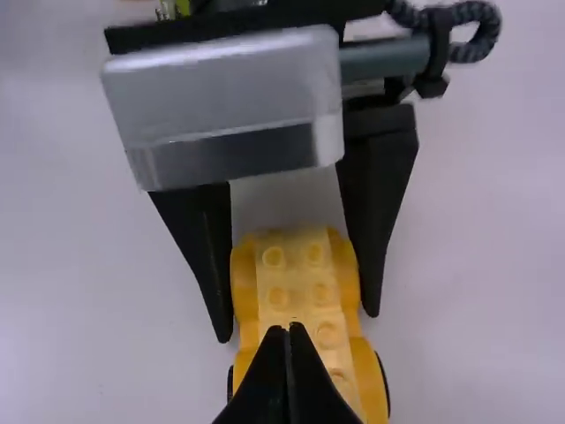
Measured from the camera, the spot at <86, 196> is 20.8 cm away.
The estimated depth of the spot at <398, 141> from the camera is 12.0 cm.
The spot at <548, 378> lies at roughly 15.1 cm from the camera.
